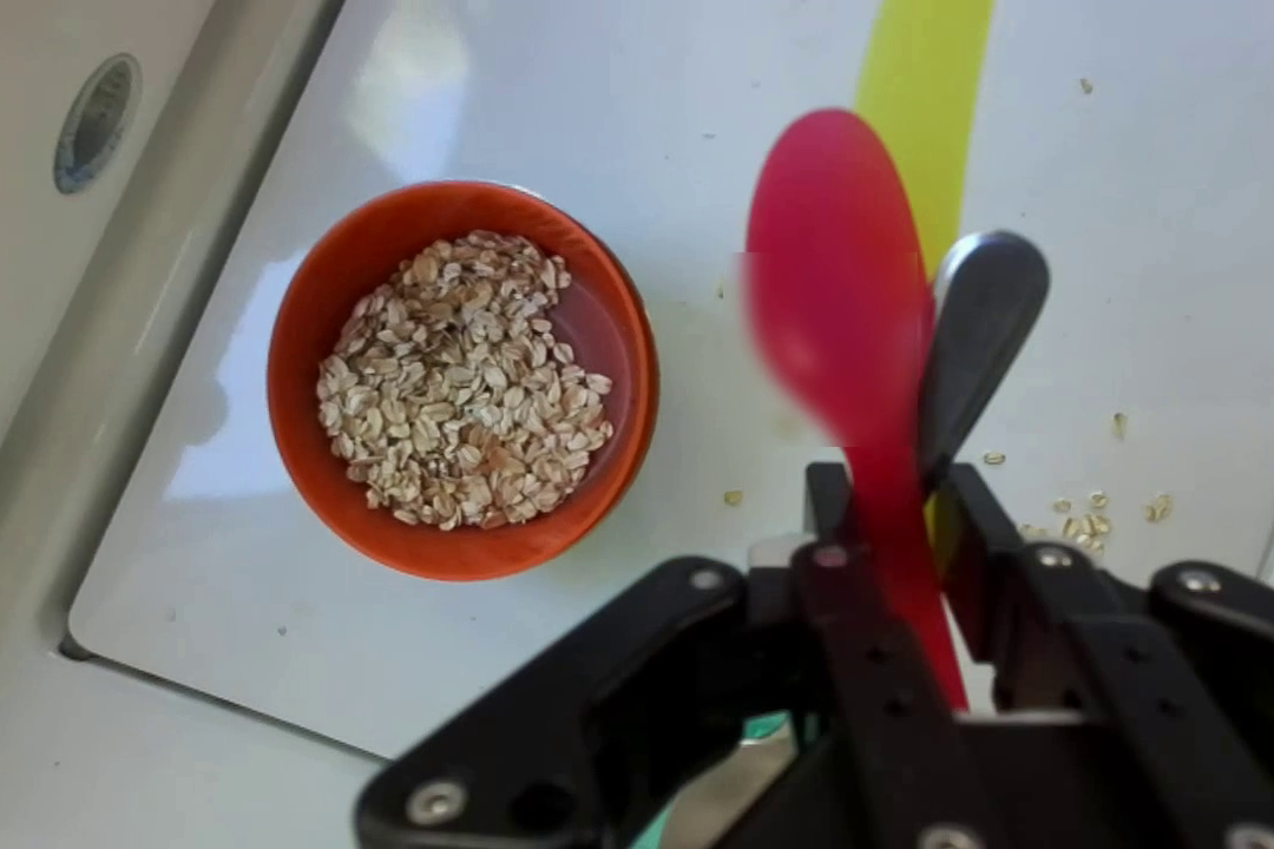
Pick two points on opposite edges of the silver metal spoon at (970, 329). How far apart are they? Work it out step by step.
Actual size ≈ 4.1 cm
Edges: (919, 434), (1018, 234)
Size in the image = √((1018 − 919)² + (434 − 234)²) = 223 px
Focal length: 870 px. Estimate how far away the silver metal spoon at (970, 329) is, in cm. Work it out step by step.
Distance from the camera = focal length × actual size / size in the image = 870 × 4.1 / 223 = 16.0 cm
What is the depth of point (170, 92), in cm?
30.3
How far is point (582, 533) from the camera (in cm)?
26.1
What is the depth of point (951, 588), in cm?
15.5
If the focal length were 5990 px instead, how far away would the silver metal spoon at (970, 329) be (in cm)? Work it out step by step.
Distance from the camera = focal length × actual size / size in the image = 5990 × 4.1 / 223 = 110.1 cm
